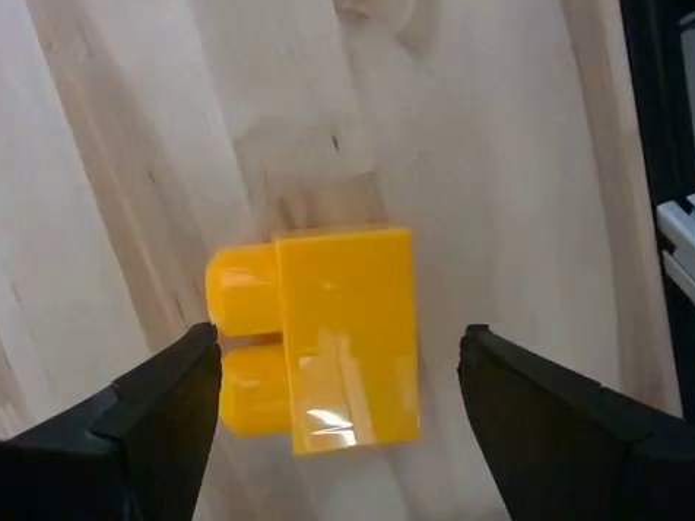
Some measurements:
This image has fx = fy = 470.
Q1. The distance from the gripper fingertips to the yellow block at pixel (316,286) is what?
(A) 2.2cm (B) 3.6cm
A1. A

